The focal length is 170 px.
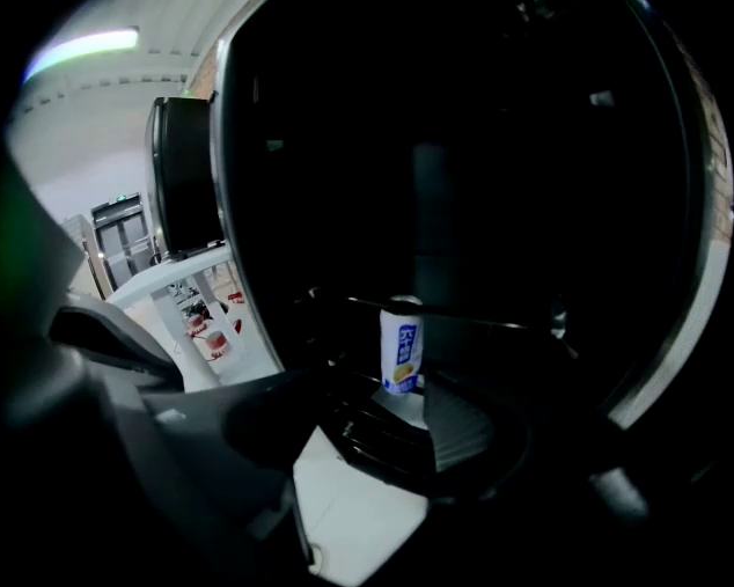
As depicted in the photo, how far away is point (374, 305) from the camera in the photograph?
0.649ft

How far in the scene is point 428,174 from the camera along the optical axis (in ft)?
0.969

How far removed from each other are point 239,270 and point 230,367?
1.397 ft

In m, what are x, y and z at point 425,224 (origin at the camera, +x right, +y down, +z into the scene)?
(0.124, -0.147, 0.344)

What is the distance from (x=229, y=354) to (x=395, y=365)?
1.613ft

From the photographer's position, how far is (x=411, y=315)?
18.0 centimetres

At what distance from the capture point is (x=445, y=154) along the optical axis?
0.263m

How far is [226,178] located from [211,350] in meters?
0.524

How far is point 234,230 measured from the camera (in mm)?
146

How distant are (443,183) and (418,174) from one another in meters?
0.056

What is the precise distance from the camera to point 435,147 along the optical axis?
0.264 m

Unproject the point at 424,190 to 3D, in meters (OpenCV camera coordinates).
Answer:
(0.117, -0.210, 0.314)

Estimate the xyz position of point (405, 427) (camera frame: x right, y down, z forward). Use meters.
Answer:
(0.106, 0.373, 0.412)

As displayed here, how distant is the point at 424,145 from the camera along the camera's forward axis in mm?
271

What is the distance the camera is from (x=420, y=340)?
0.666ft

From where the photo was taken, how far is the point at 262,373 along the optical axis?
18.71 inches
